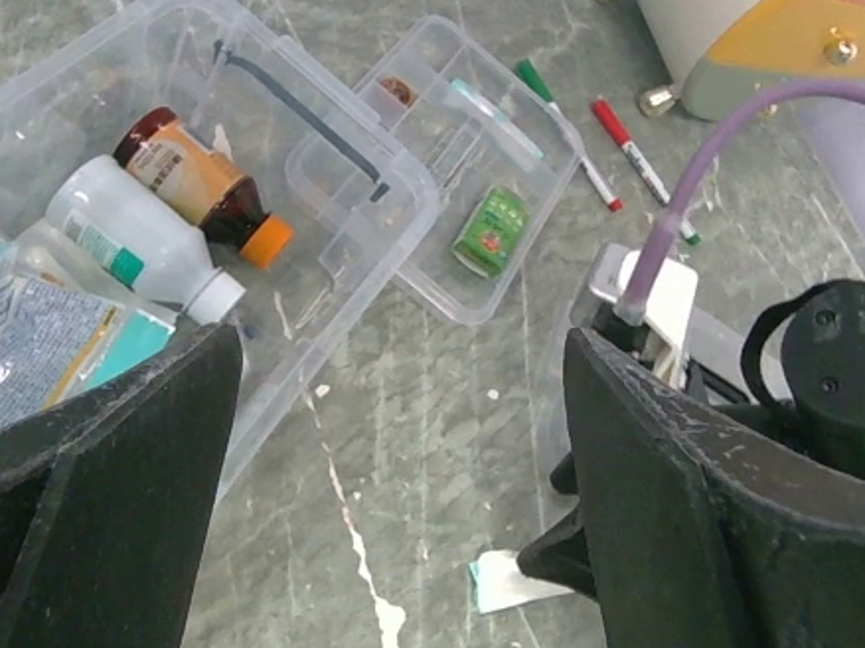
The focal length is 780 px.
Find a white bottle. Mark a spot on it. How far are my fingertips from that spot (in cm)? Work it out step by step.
Where the fingertips would meet: pixel (437, 349), depth ~ 14.9 cm
White bottle: pixel (105, 212), depth ~ 37.5 cm
Ahead = object depth - fingertip depth = 37.5 - 14.9 = 22.6 cm
Right of the fingertips ~ -15.9 cm
Down from the fingertips ~ -3.8 cm
Distance = sqrt(ahead**2 + right**2 + down**2) = sqrt(22.6**2 + (-15.9)**2 + (-3.8)**2) = 27.9 cm
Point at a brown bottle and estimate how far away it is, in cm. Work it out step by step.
Position in the image: (184, 172)
Edge pixels: (133, 126), (280, 252)
Size in the image = sqrt((280 - 133)**2 + (252 - 126)**2) = 194 px
Real size ~ 10.0 cm
Depth = focal length * real size / size in the image = 780 * 10.0 / 194 = 40.2 cm
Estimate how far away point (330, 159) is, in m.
0.415
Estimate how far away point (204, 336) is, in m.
0.131
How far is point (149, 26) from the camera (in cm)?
34.8
